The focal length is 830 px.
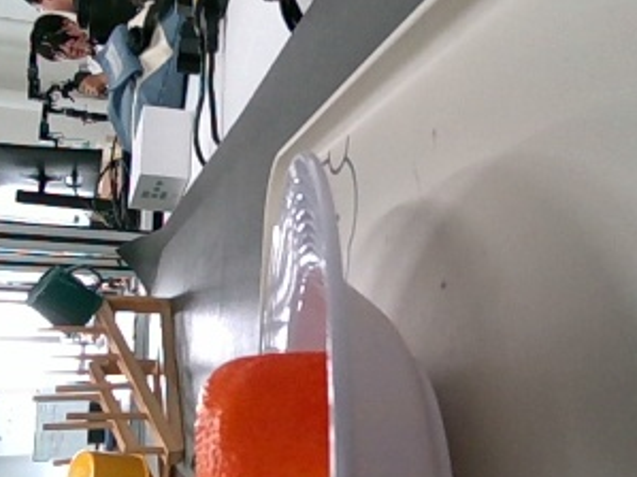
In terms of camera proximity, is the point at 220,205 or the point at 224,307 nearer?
the point at 224,307

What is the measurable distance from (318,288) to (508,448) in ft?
0.256

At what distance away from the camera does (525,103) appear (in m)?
0.203

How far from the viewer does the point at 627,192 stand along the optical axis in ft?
0.525

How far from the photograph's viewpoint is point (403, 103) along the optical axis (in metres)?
0.287

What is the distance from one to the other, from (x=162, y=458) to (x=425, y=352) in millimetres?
768

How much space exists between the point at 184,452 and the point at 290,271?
64.2 cm

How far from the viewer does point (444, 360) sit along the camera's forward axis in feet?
0.784

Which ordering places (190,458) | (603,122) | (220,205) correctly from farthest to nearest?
(190,458) → (220,205) → (603,122)

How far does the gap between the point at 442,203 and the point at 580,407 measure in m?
0.094

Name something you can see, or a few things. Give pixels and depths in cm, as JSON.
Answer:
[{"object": "orange", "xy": [258, 463], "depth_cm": 18.4}]

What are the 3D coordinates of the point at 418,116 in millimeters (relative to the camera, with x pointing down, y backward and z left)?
(-40, -273, -33)

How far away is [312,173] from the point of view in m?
0.233

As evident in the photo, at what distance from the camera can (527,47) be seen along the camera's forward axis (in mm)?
204

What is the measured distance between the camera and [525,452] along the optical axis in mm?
190

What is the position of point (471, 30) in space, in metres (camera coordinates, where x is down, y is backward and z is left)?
(-0.060, -0.238, -0.045)

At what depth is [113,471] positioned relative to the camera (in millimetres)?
924

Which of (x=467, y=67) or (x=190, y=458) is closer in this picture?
(x=467, y=67)
